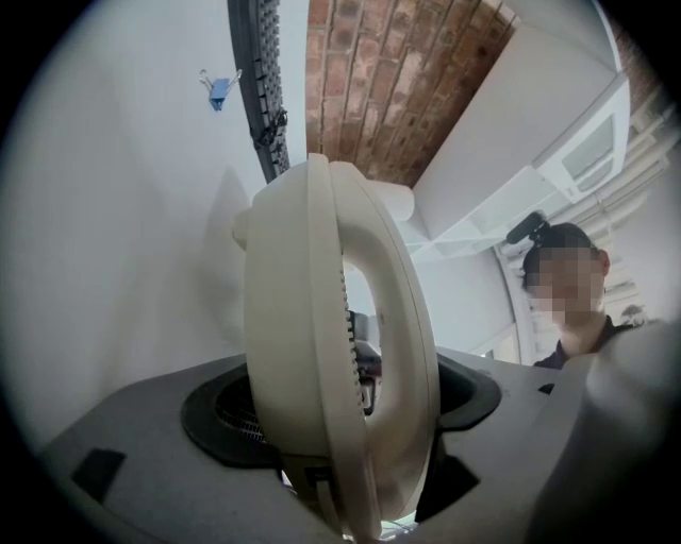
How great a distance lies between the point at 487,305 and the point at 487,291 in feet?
0.43

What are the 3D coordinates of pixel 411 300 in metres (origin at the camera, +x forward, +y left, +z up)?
(0.078, -0.034, -0.015)

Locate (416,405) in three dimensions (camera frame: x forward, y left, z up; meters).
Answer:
(0.064, -0.037, -0.070)

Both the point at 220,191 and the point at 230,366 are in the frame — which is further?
the point at 220,191

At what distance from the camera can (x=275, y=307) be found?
2.86 inches

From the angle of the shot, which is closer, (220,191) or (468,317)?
(220,191)

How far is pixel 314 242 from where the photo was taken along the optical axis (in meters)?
0.08

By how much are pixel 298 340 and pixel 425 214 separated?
661 millimetres

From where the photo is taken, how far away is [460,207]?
1.340 ft

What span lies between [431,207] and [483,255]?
128.5 centimetres

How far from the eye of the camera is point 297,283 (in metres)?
0.07

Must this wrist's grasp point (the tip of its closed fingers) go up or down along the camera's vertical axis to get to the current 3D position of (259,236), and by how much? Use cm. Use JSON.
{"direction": "up", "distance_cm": 7.3}

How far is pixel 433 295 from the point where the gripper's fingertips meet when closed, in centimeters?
117.7

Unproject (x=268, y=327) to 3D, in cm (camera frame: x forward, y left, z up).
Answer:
(7.0, 3.6, -2.8)

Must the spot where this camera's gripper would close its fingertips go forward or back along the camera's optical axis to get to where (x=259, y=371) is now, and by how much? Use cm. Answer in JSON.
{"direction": "back", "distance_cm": 4.4}

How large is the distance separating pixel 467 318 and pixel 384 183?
1292 mm

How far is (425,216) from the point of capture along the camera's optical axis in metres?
0.58

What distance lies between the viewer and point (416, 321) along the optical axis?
0.07 m

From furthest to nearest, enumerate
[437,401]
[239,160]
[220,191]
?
[239,160] > [220,191] > [437,401]

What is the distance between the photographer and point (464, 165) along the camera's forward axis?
0.35m

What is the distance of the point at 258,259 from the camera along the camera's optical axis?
8.2 cm

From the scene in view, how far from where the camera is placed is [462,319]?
1.09 m

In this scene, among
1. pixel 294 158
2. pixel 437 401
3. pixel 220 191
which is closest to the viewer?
pixel 437 401

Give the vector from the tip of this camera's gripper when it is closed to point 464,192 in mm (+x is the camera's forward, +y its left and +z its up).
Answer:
(270, -344, 281)

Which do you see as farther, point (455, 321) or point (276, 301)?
point (455, 321)

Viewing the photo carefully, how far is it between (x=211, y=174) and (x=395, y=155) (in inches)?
24.13

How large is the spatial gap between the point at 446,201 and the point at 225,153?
0.58 metres
